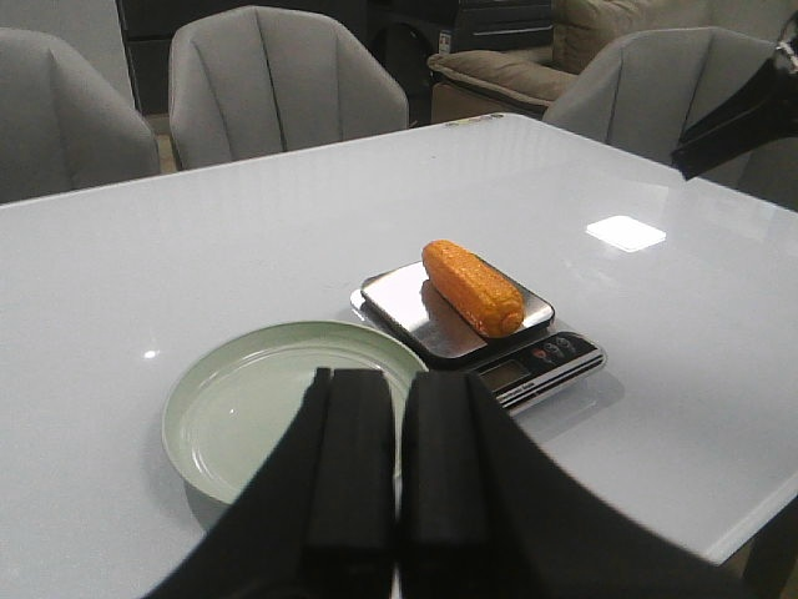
1. To head to the corn, should the plate located at (x=233, y=404) move down or up in the image?
Up
2. The corn narrower than 7 cm? (Y/N)
Y
3. Versus the plate located at (x=233, y=404), is the scale located at (x=528, y=365) further right or further left in the image?
Right
4. Keeping the plate located at (x=233, y=404) where it is, which way must the corn be moved to reach it, right or left?
Left
